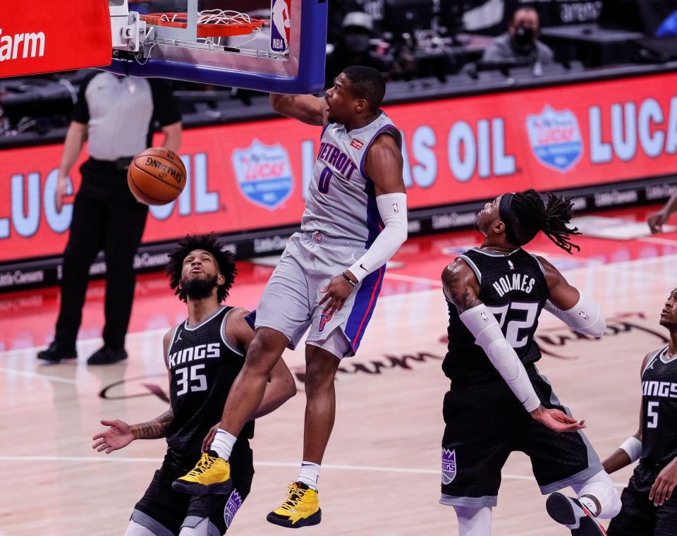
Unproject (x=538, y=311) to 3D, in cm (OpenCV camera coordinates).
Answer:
(90, 19, 1251)

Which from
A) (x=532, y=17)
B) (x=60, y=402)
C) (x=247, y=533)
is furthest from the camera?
(x=532, y=17)

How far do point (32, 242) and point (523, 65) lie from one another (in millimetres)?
7982

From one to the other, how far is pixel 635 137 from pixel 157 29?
1757cm

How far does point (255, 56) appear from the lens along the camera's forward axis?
42.1 ft

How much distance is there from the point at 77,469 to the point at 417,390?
3712 mm

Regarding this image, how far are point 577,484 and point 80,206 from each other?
890 centimetres

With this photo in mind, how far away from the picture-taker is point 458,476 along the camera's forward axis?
12.5 meters

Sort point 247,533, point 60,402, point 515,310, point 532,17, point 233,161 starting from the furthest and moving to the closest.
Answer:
point 532,17 > point 233,161 > point 60,402 > point 247,533 > point 515,310

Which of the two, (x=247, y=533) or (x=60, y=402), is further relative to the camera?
(x=60, y=402)

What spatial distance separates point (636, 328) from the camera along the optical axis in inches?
893

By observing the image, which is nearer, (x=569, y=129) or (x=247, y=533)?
(x=247, y=533)

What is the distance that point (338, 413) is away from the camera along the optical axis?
62.1ft

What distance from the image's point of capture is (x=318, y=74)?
1237cm

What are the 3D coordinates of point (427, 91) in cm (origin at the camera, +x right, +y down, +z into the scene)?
(89, -178, 2819)

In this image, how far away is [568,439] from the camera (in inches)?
491

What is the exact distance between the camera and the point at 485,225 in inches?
492

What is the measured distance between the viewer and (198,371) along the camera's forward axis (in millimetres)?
12918

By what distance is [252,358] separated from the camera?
41.9 feet

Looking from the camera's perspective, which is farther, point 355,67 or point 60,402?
point 60,402

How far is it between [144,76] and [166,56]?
0.14 m

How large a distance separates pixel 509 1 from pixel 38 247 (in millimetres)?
16694

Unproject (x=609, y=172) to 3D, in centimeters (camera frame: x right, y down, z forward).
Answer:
(295, -104, 3042)
